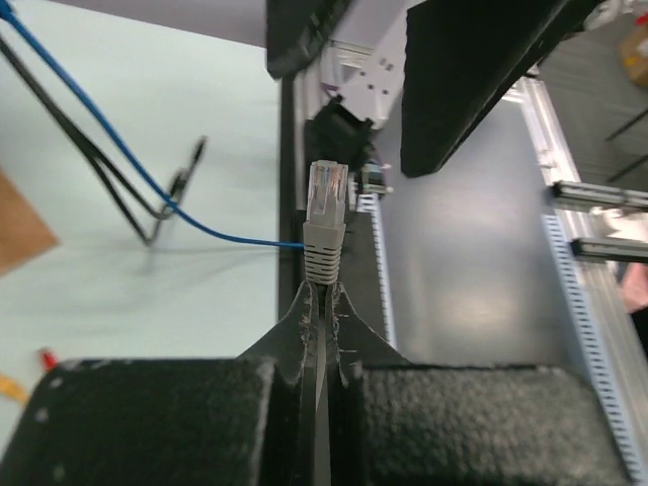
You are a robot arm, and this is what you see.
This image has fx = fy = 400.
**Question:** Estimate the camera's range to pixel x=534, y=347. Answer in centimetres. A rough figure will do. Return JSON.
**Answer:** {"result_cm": 60}

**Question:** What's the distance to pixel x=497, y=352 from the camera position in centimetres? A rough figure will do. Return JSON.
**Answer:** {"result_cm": 58}

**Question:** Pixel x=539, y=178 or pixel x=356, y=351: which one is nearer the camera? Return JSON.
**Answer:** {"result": "pixel x=356, y=351"}

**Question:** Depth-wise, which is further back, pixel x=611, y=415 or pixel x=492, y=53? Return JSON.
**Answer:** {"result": "pixel x=611, y=415"}

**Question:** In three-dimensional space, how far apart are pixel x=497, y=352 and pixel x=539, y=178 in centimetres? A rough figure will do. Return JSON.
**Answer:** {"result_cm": 38}

